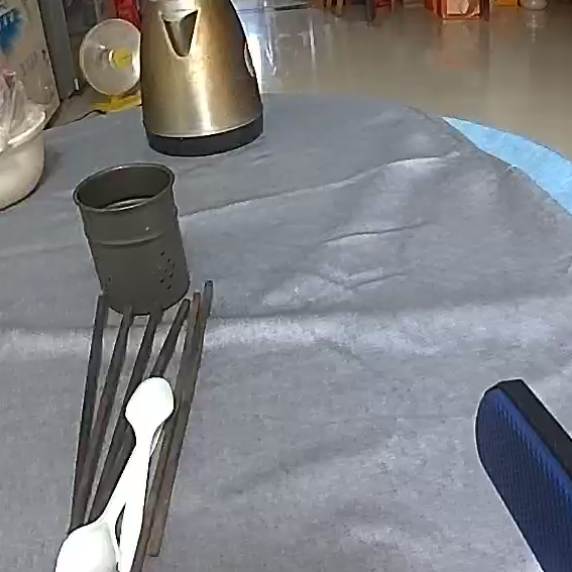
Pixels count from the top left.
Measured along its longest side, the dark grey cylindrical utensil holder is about 5 inches.
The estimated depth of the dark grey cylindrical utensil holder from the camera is 19 inches.
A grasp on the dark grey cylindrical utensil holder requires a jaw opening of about 3 inches.
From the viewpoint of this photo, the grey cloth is 11 inches away.
